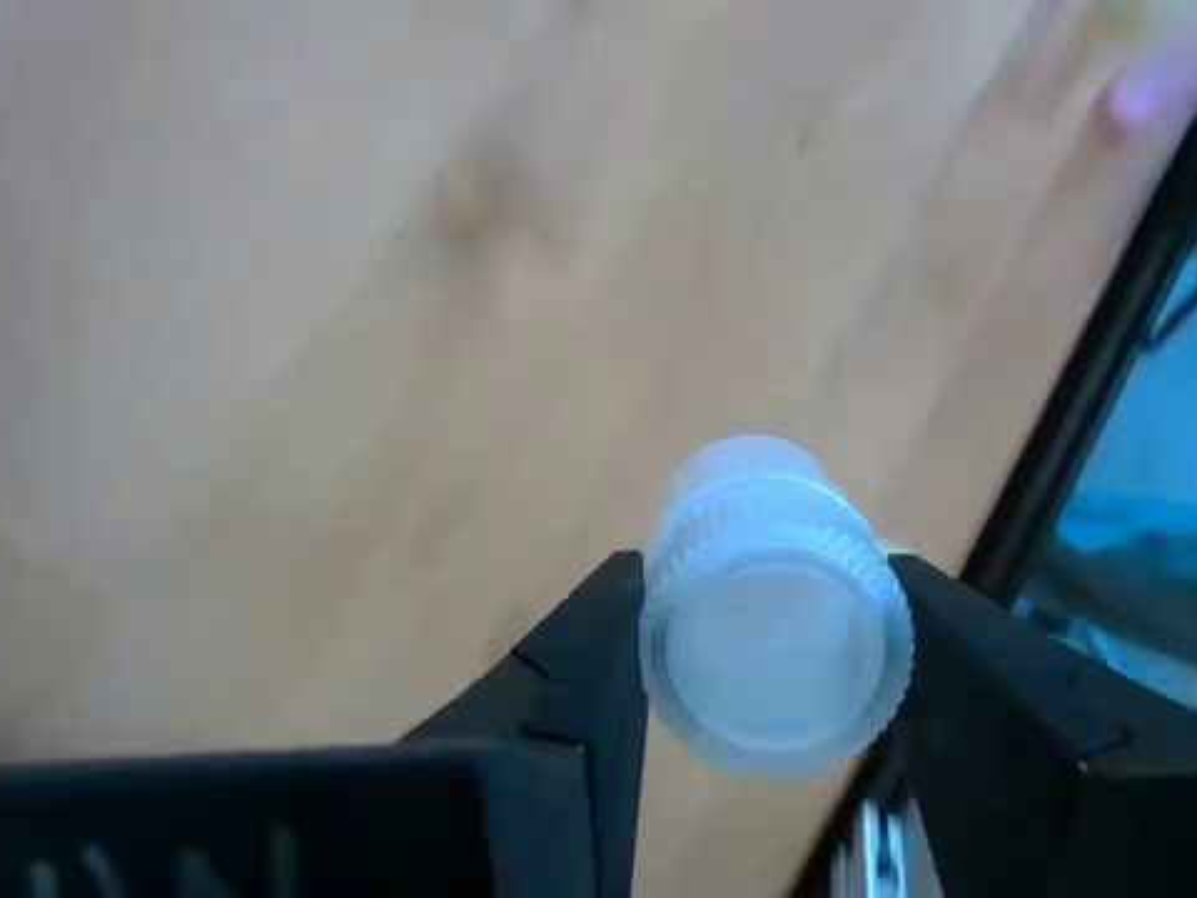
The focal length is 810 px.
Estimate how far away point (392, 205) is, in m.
0.244
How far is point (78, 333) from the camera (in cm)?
21.7
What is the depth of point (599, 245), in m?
0.266
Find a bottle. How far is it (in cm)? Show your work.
Location: (774, 627)
Endpoints: (644, 606), (906, 606)
Size in the image = 906 - 644 = 262 px
True size ≈ 2.8 cm
Distance = focal length · true size / size in the image = 810 · 2.8 / 262 = 8.7 cm
